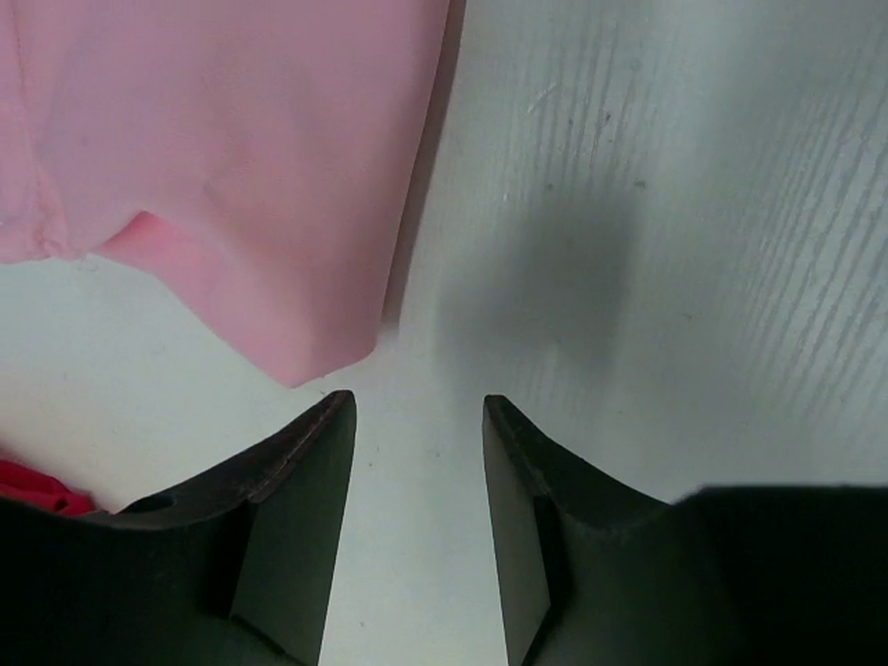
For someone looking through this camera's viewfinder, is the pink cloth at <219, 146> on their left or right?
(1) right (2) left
2
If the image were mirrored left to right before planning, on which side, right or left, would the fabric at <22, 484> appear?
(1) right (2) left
1
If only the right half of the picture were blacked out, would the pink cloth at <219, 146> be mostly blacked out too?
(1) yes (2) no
2
